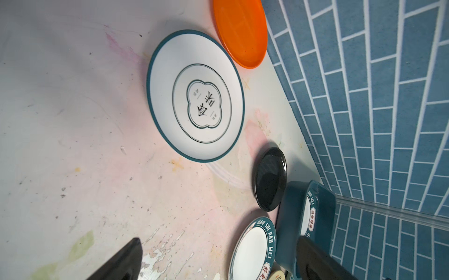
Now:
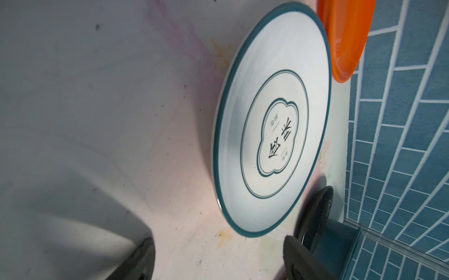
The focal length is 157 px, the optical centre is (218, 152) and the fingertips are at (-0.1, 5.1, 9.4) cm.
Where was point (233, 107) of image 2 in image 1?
[159, 82]
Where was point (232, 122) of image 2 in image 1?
[161, 90]
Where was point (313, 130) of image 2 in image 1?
[235, 101]
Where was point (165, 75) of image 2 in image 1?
[120, 69]
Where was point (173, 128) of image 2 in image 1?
[128, 93]
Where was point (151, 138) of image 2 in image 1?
[117, 98]
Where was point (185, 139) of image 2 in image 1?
[137, 99]
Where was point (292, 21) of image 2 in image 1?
[187, 38]
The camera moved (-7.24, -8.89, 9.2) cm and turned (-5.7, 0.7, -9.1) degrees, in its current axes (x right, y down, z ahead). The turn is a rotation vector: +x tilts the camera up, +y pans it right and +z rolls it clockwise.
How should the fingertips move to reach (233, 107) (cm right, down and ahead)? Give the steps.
Match in image 1: (159, 82)
Lens distortion: small
With the camera's turn undone = (159, 82) rotated by (5.7, -0.7, 9.1) degrees = (167, 53)
Parallax in x = 167 - 233 = -66 px
Pixels from centre = 167 - 218 = -51 px
Depth = (focal length × move right - pixels from centre × move ahead) / parallax = (157 × (-7.24) - (-51) × 9.2) / (-66) = (-1136.68 - (-469.2)) / (-66) = -667.48 / (-66) = 10.1 cm
Right of the camera ≈ 0.9 cm
Down from the camera ≈ -2.7 cm
From the fingertips = (right, down, depth) - fingertips = (0.9, -2.7, 10.1) - (-0.1, 5.1, 9.4) = (1.0, -7.8, 0.7) cm
Between the fingers? no
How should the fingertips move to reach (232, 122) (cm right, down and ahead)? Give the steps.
Match in image 1: (161, 90)
Lens distortion: small
With the camera's turn undone = (161, 90) rotated by (5.7, -0.7, 9.1) degrees = (168, 62)
Parallax in x = 168 - 232 = -64 px
Pixels from centre = 168 - 218 = -50 px
Depth = (focal length × move right - pixels from centre × move ahead) / parallax = (157 × (-7.24) - (-50) × 9.2) / (-64) = (-1136.68 - (-460)) / (-64) = -676.68 / (-64) = 10.6 cm
Right of the camera = (x - centre x) × depth / focal length = (232 - 218) × 10.6 / 157 = 0.9 cm
Down from the camera = (y - centre y) × depth / focal length = (122 - 152) × 10.6 / 157 = -2.0 cm
From the fingertips = (right, down, depth) - fingertips = (0.9, -2.0, 10.6) - (-0.1, 5.1, 9.4) = (1.0, -7.1, 1.2) cm
Between the fingers? no
